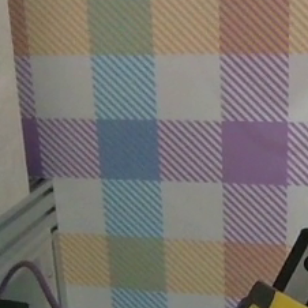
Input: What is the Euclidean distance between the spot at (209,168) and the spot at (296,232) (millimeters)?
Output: Around 150 millimeters.
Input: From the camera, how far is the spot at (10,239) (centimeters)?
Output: The spot at (10,239) sits about 69.7 centimeters away.
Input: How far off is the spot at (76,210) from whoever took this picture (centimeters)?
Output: 80.6 centimeters or so.
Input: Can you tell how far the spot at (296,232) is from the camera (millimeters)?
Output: Roughly 724 millimeters.
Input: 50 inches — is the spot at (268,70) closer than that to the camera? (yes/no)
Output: Yes.
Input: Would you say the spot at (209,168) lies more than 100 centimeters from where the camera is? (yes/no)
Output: No.
